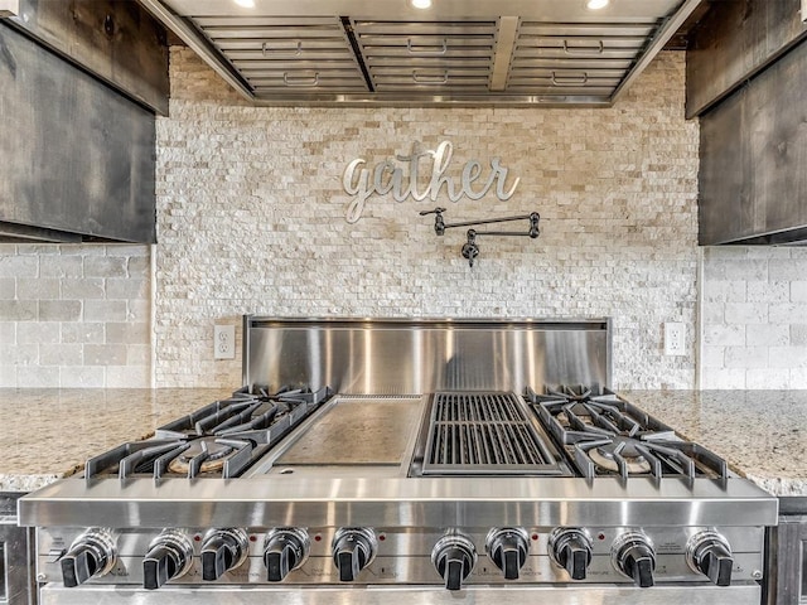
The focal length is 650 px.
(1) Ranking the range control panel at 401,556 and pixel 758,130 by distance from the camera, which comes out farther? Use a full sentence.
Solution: When the range control panel at 401,556 and pixel 758,130 are compared by camera distance, the farther is pixel 758,130.
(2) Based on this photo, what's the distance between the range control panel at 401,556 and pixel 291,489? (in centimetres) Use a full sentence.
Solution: A straight line from the range control panel at 401,556 to pixel 291,489 would be 22 cm long.
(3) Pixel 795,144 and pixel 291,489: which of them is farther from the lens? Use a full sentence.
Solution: Between pixel 795,144 and pixel 291,489, the object deeper in the scene is pixel 795,144.
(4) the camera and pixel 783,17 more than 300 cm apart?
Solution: Nope
